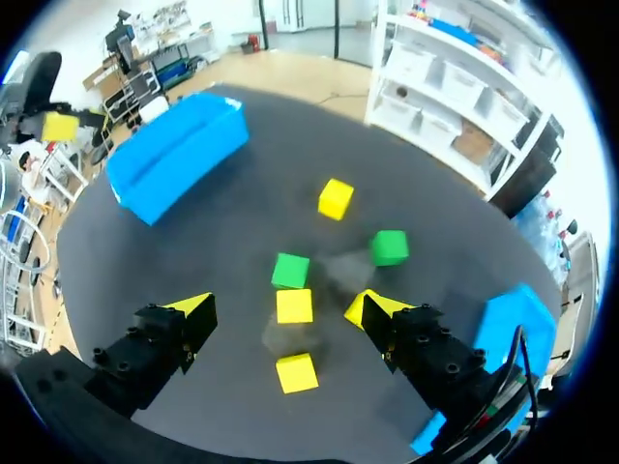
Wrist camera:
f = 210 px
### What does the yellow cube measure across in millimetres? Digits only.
31

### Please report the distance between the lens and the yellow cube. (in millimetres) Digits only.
167

